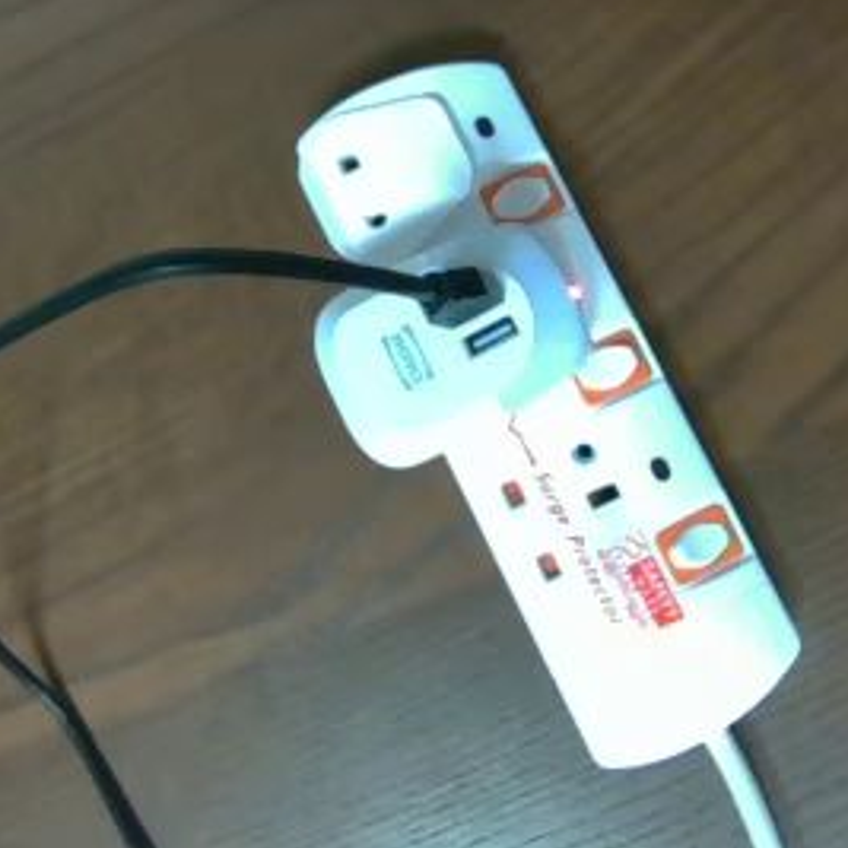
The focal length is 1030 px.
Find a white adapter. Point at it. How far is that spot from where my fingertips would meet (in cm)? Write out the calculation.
Where the fingertips would meet: pixel (385, 753), depth ≈ 9.5 cm
White adapter: pixel (519, 392), depth ≈ 26.2 cm
Ahead = object depth - fingertip depth = 26.2 - 9.5 = 16.7 cm
Right of the fingertips ≈ 3.4 cm
Down from the fingertips ≈ -3.0 cm
Total distance = √(ahead² + right² + down²) = √(16.7² + 3.4² + (-3.0)²) = 17.3 cm
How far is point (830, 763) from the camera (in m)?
0.296
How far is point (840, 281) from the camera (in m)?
0.299
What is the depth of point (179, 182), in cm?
34.7
